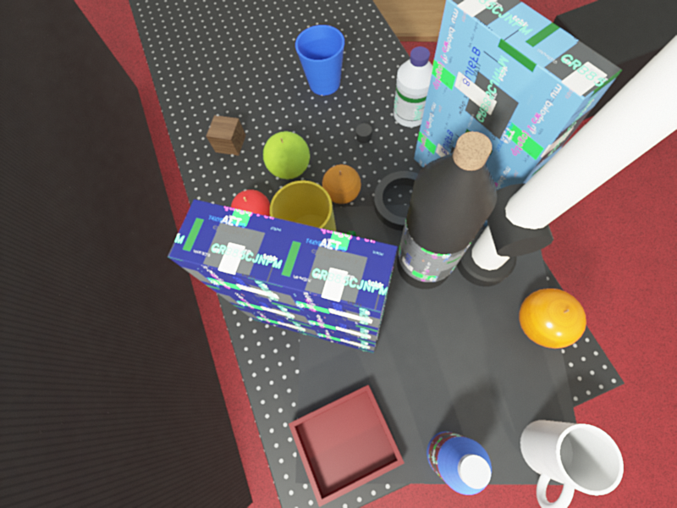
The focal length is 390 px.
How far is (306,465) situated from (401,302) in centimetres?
26.6

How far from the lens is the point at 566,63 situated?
0.381m

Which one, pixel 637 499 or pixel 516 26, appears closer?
pixel 516 26

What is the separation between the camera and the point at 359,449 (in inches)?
21.15

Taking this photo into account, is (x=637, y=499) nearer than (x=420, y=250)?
No

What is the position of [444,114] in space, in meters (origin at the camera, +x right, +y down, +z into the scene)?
(0.152, -0.199, 0.551)

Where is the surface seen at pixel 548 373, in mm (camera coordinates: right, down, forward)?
(305, 174, 559)

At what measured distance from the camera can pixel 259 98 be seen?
2.546 feet

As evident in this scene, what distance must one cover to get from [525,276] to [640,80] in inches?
14.77

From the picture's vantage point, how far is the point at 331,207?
1.819ft

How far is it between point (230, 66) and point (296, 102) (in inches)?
7.01

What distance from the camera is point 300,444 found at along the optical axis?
0.521 m

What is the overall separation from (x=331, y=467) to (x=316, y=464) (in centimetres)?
2.2

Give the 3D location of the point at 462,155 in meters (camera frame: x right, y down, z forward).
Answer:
(0.109, -0.086, 0.338)

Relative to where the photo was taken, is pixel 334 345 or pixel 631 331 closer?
pixel 334 345

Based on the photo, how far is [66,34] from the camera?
1162mm

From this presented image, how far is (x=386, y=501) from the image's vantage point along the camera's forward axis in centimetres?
111.2

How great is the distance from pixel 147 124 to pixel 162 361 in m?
1.160

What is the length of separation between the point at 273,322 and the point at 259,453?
0.808 meters

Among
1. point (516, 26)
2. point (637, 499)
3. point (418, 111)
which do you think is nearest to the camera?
point (516, 26)

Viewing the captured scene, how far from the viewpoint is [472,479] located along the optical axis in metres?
0.397

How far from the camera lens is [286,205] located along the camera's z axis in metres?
0.610

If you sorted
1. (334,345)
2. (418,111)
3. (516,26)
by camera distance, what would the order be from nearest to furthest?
(516,26), (334,345), (418,111)
